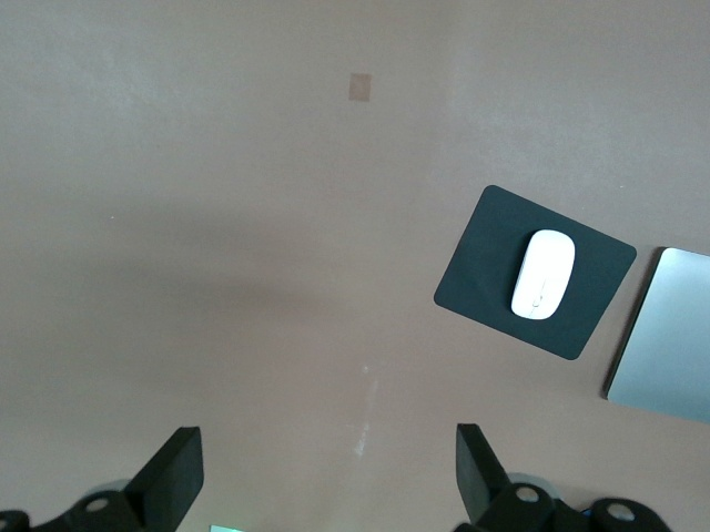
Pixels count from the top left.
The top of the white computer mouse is 27 mm above the table.
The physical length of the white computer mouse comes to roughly 107 mm.
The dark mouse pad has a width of 207 mm.
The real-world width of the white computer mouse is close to 60 mm.
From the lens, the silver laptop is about 548 mm away.
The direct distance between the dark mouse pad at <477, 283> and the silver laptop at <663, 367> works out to 267 mm.
